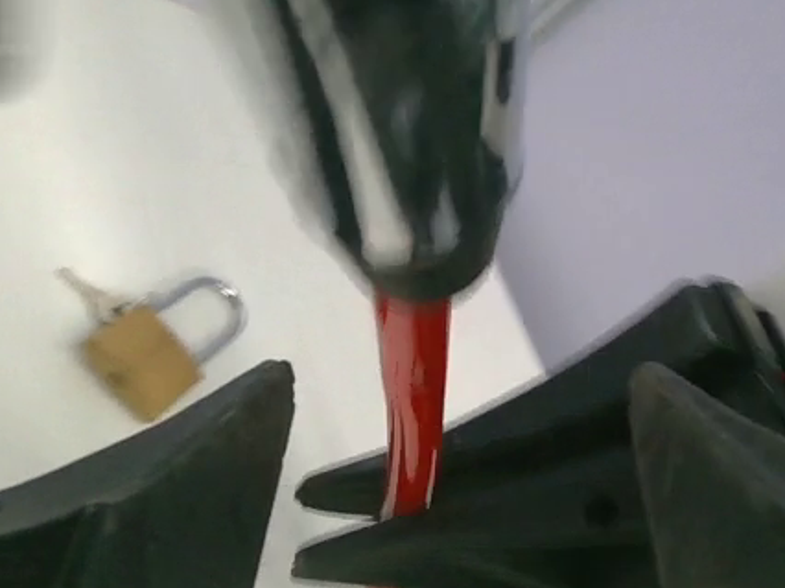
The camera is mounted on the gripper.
Sideways adjustment for the small brass padlock (cm)? Digits only. Count right as positive.
-18.2
How far ahead of your fingertips is the small brass padlock, counting only the way the gripper faces (cm)? Digits only.
14.1
